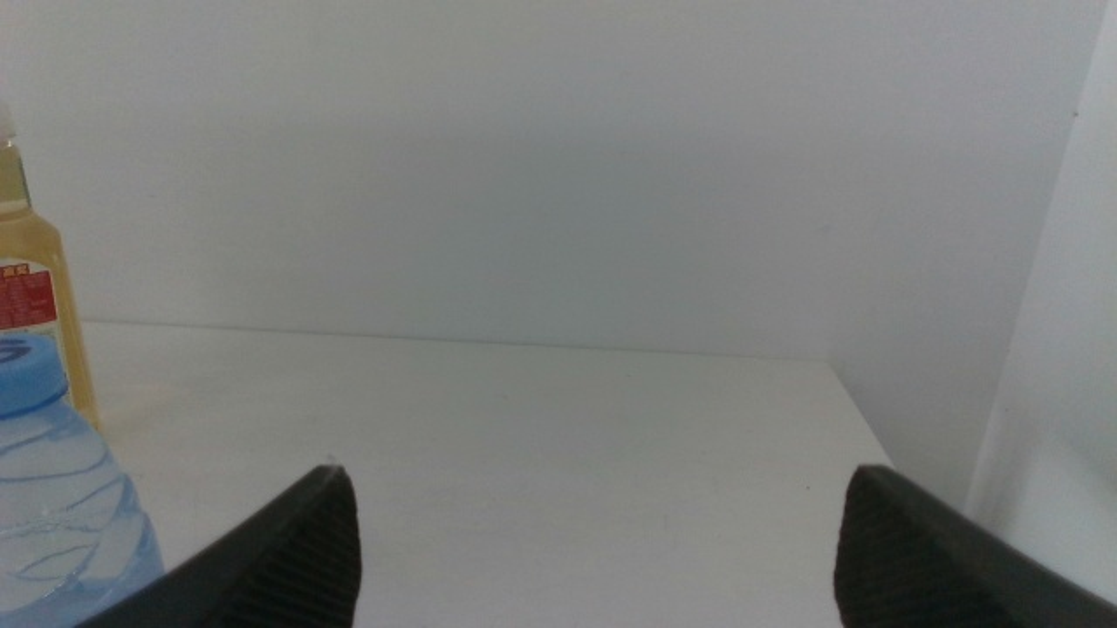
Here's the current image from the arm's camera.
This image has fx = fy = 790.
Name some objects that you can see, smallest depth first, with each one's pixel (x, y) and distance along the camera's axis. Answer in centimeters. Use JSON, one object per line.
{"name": "clear plastic water bottle", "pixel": [77, 539], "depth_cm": 23.4}
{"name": "yellow bottle", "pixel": [35, 285], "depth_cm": 40.7}

